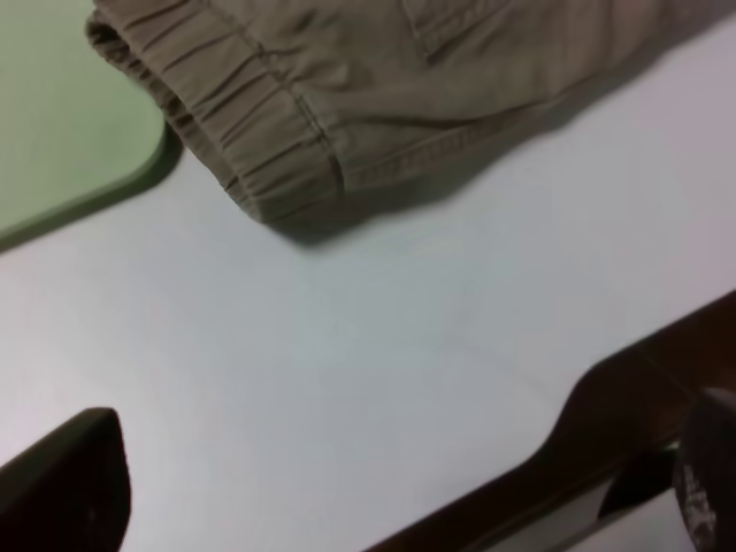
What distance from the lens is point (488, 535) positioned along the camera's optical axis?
0.314 meters

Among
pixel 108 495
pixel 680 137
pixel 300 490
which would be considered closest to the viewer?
pixel 108 495

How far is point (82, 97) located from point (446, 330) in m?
0.226

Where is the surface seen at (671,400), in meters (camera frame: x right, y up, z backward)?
(0.142, -0.060, -0.331)

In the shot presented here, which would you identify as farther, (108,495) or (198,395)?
(198,395)

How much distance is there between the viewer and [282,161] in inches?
11.89

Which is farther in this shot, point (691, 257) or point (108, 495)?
point (691, 257)

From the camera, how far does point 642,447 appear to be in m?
0.325

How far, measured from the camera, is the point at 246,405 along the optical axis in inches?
12.96

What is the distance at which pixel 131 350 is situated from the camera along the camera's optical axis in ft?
1.101

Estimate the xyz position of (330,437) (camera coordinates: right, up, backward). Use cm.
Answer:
(-1.7, -7.7, -32.5)

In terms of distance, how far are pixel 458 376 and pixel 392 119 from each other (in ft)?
0.410

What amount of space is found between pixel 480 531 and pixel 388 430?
60mm

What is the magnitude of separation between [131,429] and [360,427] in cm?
10.5

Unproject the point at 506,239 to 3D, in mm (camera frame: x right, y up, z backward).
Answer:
(71, 17, -357)

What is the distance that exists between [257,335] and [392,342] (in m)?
0.066

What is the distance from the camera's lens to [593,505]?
319mm

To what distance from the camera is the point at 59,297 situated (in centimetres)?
34.3

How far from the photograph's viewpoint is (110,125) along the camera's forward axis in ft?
1.200

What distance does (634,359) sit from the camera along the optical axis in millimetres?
337

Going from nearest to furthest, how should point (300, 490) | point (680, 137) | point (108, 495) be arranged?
point (108, 495), point (300, 490), point (680, 137)

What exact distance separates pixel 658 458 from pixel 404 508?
0.119 metres
